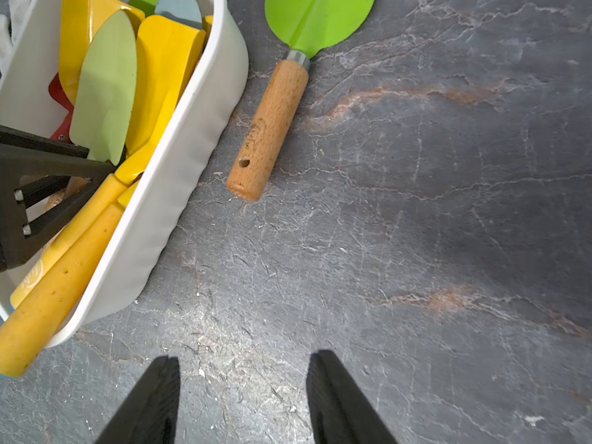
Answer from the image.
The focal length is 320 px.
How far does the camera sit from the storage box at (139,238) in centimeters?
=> 18.5 cm.
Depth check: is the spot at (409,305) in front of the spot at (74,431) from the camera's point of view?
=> Yes.
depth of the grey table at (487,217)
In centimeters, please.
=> 17.8 cm.
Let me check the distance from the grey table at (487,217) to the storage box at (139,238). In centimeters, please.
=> 19.0 cm.
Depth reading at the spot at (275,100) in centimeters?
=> 18.5 cm.
